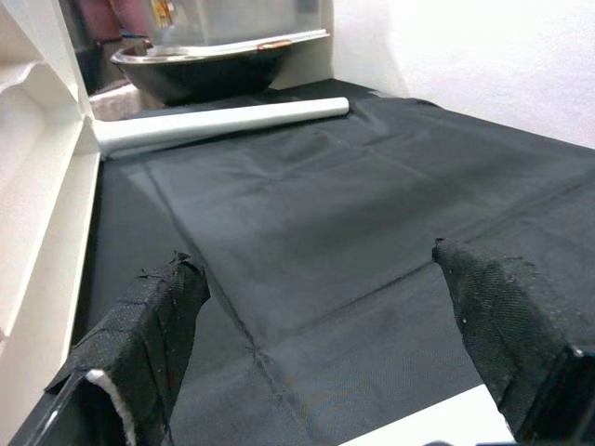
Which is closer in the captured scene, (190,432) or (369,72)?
(190,432)

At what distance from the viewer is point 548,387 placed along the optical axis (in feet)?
0.211

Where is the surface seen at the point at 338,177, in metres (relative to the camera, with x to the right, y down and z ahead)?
(0.041, -0.053, 0.411)

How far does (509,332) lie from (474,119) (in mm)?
542

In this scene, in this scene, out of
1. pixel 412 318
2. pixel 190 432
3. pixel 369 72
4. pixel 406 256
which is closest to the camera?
pixel 190 432

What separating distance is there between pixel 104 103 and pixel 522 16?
854 mm

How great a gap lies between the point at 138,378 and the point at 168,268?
2.8cm

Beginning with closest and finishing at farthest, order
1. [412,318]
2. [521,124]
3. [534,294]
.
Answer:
[534,294] → [412,318] → [521,124]

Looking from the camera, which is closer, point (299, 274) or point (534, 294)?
point (534, 294)

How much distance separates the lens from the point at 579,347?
0.197 ft

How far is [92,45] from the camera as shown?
897 mm

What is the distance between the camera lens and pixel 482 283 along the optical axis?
0.083 meters

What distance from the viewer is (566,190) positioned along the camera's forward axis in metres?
0.369

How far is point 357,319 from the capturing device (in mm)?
247

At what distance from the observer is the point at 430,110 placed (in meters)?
0.572

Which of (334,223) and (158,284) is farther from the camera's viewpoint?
(334,223)

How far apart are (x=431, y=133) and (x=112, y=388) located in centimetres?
50.7

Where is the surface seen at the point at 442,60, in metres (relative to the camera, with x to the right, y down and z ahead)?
(0.227, -0.265, 0.597)

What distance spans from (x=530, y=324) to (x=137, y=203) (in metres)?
0.379

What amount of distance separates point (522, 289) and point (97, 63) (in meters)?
1.085

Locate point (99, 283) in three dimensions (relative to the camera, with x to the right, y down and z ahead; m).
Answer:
(-0.153, 0.044, 0.283)

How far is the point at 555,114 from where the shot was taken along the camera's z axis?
1.595 feet

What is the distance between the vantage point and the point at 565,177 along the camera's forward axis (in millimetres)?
390
